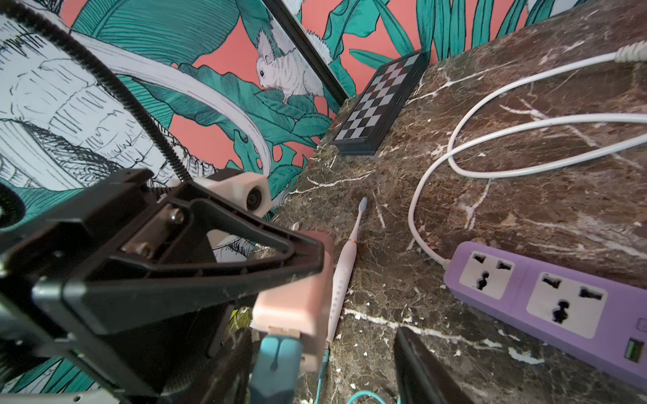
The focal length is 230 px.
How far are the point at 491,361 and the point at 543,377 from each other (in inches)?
1.26

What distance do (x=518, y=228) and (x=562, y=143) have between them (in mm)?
106

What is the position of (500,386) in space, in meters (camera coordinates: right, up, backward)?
(0.145, -0.133, -0.181)

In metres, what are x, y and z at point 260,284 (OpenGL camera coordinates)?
(-0.023, -0.027, -0.086)

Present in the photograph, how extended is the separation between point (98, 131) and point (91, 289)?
55.9cm

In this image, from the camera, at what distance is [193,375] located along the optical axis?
104mm

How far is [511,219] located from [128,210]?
0.317 m

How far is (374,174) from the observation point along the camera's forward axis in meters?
0.431

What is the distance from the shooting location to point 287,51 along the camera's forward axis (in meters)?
0.662

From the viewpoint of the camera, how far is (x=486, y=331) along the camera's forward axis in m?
0.205

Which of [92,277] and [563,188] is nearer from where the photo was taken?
[92,277]

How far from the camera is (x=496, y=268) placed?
201mm

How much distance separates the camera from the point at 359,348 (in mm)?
273

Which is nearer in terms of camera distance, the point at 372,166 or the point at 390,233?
the point at 390,233

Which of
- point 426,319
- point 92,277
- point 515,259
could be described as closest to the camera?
point 92,277

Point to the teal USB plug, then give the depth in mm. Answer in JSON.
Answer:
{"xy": [277, 352], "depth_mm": 80}

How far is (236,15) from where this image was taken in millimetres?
570

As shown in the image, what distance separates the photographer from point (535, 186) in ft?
0.791
